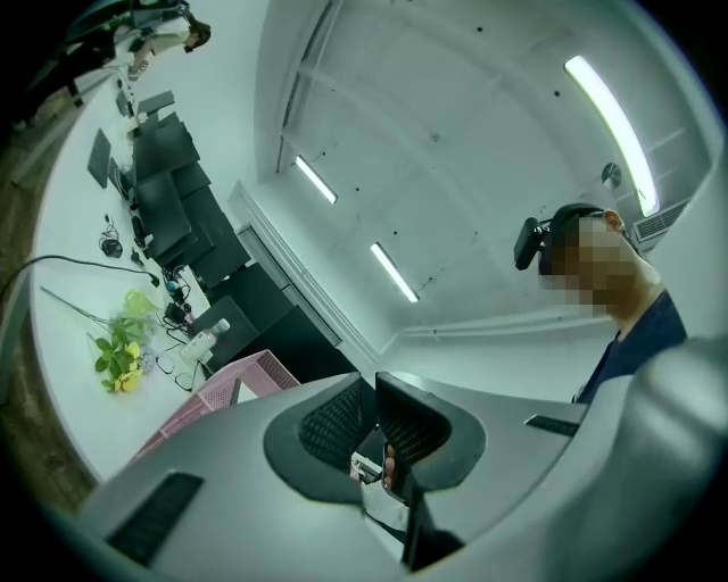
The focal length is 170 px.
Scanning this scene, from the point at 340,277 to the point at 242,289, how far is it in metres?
2.852

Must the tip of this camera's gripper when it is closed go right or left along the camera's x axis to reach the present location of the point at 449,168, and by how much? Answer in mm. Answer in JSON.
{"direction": "right", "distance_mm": 986}

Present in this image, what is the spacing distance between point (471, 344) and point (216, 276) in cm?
303.0

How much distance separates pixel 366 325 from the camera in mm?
3689

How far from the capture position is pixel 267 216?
303.8 cm

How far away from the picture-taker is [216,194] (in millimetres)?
2512

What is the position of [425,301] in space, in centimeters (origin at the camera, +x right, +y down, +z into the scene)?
(117.6, 22.6, 319.5)

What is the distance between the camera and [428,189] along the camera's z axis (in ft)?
6.543

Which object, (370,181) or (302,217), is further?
(302,217)

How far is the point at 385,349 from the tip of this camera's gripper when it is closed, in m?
3.689

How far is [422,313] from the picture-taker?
3.383 metres

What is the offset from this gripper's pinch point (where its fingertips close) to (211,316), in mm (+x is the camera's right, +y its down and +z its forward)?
(-595, 48, 413)

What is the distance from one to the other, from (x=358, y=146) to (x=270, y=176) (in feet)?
8.325

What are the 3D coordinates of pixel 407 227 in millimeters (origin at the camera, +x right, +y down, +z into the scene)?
(682, -993, 2601)

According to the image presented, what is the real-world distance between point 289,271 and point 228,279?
2610 mm

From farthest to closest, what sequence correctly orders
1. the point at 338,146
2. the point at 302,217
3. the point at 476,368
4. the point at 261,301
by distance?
1. the point at 302,217
2. the point at 338,146
3. the point at 476,368
4. the point at 261,301

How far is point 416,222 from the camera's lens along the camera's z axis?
7.962ft

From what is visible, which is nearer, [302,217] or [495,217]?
[495,217]

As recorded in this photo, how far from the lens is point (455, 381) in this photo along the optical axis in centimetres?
205.3

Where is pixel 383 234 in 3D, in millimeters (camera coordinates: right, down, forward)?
(340, -997, 2987)

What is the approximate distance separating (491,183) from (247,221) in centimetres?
430.6

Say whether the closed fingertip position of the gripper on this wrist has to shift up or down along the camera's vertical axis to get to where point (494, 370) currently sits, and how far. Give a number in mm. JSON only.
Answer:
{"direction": "down", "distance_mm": 952}

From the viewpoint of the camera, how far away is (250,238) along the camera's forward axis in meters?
3.259

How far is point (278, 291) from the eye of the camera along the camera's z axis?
2.819 feet

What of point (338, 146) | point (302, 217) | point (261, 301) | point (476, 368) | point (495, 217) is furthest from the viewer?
point (302, 217)

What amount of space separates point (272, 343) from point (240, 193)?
4220 millimetres

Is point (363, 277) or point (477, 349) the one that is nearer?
point (477, 349)
